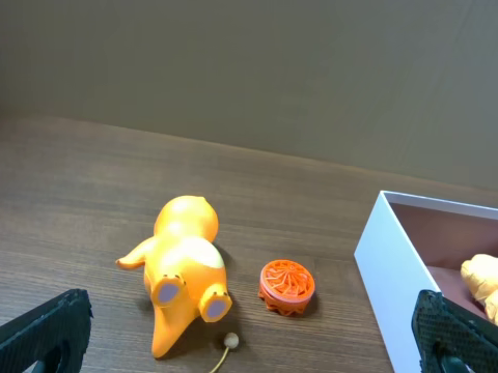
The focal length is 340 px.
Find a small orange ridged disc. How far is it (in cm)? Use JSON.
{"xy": [286, 279], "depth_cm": 31.5}
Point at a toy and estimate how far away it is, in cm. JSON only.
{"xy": [177, 255], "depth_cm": 25.2}
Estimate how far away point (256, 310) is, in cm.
30.9
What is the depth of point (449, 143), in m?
0.61
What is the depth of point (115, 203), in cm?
41.3
